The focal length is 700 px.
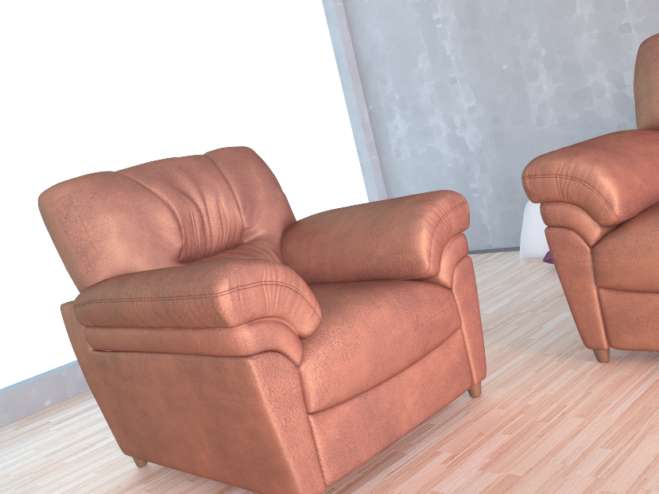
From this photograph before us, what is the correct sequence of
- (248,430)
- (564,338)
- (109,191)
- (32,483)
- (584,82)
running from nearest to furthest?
(248,430) < (109,191) < (32,483) < (564,338) < (584,82)

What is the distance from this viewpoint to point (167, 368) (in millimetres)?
1761

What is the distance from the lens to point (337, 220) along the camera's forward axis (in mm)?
2268

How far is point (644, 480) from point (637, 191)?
89 cm

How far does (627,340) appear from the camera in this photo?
2.05m

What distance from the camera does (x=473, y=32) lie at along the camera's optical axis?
4093 millimetres

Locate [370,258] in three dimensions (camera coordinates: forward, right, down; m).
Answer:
(2.07, 0.12, 0.03)

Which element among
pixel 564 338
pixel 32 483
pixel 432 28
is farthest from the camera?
pixel 432 28

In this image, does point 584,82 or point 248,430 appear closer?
point 248,430

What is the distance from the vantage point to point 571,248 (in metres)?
2.09

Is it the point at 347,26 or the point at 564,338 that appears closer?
the point at 564,338

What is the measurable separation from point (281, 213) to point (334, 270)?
0.36m

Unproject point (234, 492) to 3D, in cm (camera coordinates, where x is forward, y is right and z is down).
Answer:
(186, -25, 65)

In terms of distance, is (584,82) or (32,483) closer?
(32,483)

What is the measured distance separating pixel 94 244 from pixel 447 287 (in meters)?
1.02

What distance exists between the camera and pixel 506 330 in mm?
2704

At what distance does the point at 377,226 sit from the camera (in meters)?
2.08

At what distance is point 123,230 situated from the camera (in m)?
2.04

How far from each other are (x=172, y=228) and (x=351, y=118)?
2862 millimetres

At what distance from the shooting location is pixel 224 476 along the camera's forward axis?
1.78 meters

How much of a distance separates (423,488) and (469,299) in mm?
623

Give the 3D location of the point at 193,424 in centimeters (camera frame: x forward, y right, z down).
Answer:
(178, -34, 45)

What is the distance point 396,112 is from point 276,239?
8.21 feet
